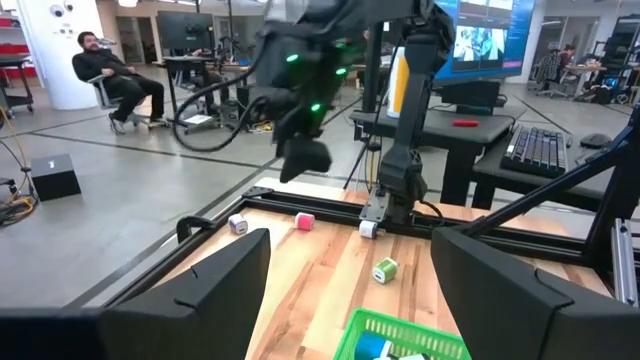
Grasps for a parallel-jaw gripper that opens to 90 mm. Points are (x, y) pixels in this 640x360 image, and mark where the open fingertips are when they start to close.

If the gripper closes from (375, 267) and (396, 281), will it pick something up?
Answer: Yes

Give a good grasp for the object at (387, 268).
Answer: [[366, 281], [404, 268]]

